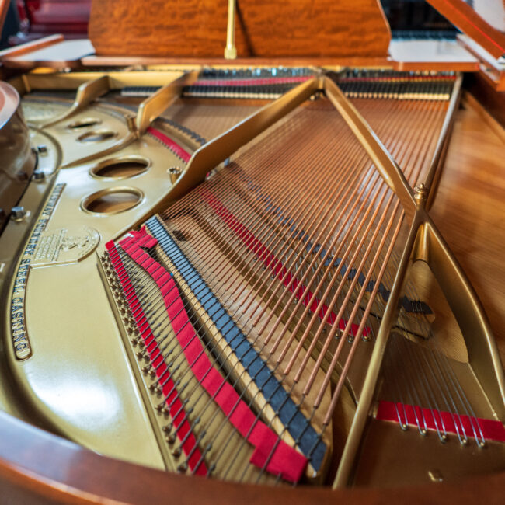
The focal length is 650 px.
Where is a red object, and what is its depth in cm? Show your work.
Pixel: (212, 377)
Opposite edges: (128, 237), (291, 482)
Apparent size = sqrt((291 - 128)^2 + (482 - 237)^2) = 294 px
Actual size: about 38.9 cm
Depth = focal length * actual size / apparent size = 650 * 38.9 / 294 = 86.0 cm
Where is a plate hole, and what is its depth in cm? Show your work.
Pixel: (112, 200)
Opposite edges: (81, 205), (141, 196)
Apparent size = sqrt((141 - 81)^2 + (205 - 196)^2) = 61 px
Actual size: about 12.9 cm
Depth = focal length * actual size / apparent size = 650 * 12.9 / 61 = 137.5 cm
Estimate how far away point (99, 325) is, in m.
0.98
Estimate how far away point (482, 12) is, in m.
1.20
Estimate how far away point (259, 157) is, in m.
1.45
